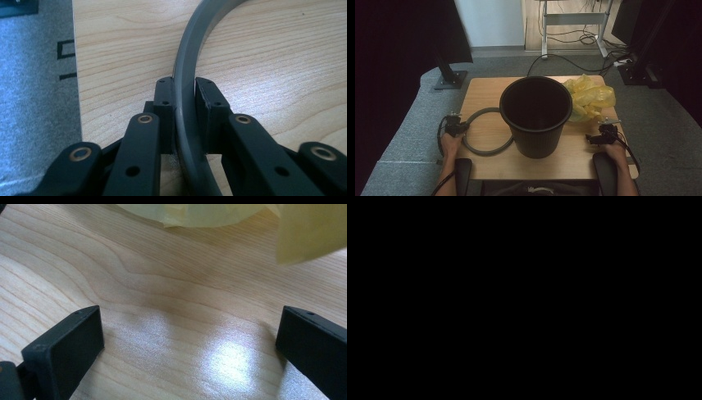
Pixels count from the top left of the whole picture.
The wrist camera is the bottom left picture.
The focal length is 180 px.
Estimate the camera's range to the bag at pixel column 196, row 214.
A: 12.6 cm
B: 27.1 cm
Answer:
A
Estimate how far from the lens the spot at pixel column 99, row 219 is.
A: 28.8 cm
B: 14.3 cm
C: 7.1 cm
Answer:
B
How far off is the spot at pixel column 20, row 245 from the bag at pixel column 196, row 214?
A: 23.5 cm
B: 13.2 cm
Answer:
B
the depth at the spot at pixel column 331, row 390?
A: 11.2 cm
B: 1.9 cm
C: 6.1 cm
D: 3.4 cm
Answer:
C
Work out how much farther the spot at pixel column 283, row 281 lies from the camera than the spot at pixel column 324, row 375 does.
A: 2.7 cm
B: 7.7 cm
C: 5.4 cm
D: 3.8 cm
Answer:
C
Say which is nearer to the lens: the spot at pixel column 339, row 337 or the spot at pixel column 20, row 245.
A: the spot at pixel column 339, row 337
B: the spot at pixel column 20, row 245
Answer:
A
